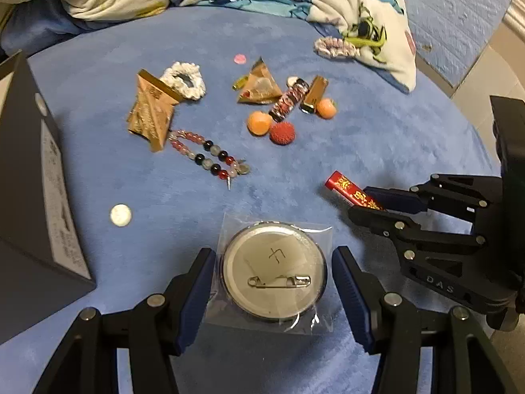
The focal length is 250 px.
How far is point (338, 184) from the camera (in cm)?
20.6
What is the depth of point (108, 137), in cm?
21.2
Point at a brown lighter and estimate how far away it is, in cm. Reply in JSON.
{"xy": [314, 95], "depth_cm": 29.3}
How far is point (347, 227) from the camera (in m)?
0.214
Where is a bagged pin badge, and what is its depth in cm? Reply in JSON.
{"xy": [274, 271], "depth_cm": 11.1}
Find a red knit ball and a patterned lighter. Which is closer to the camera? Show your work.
Red knit ball: at (282, 133), depth ≈ 24.3 cm
Patterned lighter: at (290, 103), depth ≈ 27.3 cm
Compare the depths: 24.3 < 27.3
Answer: red knit ball
